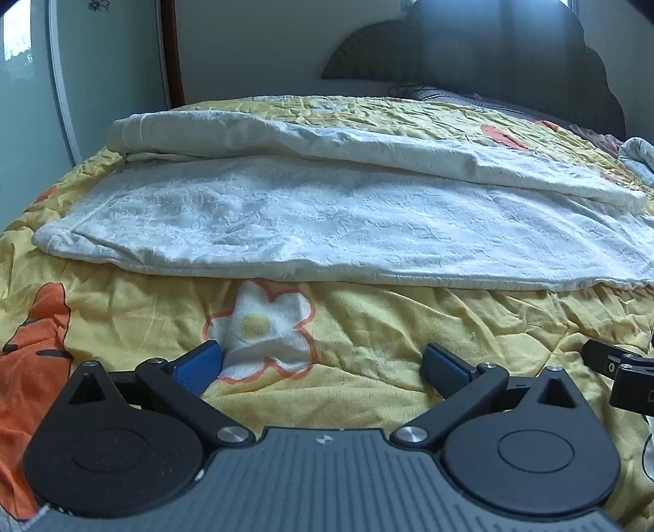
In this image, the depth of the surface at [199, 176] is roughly 29.0 centimeters.
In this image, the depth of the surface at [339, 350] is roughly 14.6 centimeters.
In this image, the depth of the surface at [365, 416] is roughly 12.0 centimeters.
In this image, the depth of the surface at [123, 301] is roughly 15.9 centimeters.
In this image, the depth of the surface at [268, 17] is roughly 101.9 centimeters.
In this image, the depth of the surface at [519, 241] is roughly 22.0 centimeters.
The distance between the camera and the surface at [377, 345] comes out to 15.0 centimeters.
